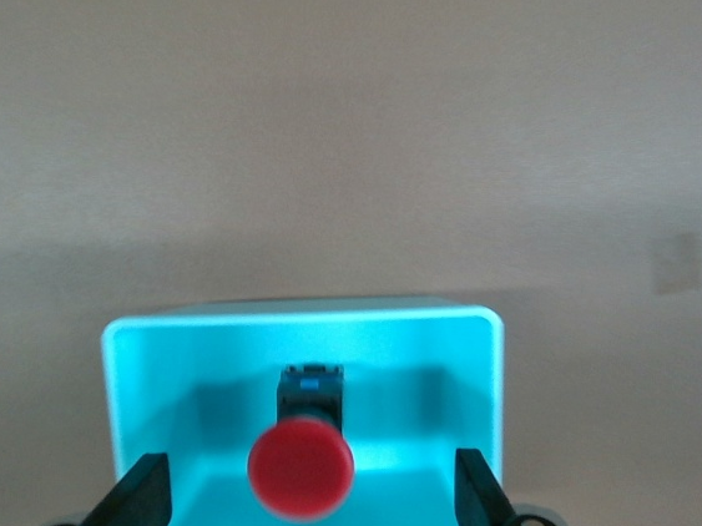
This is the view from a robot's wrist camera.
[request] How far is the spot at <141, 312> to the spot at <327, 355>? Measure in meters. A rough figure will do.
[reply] 0.10 m
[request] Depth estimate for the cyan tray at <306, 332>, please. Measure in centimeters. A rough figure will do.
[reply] 24 cm
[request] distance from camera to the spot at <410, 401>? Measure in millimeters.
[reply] 247 mm
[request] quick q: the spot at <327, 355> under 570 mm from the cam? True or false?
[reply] true
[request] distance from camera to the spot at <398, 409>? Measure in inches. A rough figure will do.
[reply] 10 in
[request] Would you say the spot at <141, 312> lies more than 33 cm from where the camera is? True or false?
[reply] false
